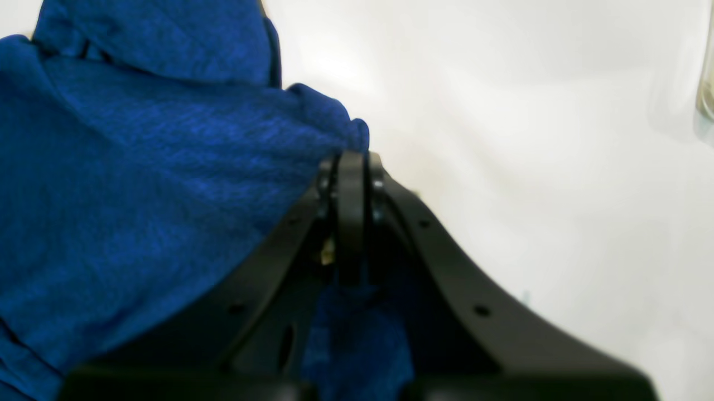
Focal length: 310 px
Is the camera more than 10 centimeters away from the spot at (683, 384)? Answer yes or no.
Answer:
Yes
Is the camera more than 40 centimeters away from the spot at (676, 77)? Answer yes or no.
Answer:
No
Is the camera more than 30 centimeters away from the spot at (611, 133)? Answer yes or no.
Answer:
No
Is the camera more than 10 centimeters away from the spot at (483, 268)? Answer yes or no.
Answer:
Yes
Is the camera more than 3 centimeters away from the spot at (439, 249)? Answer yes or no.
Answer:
Yes
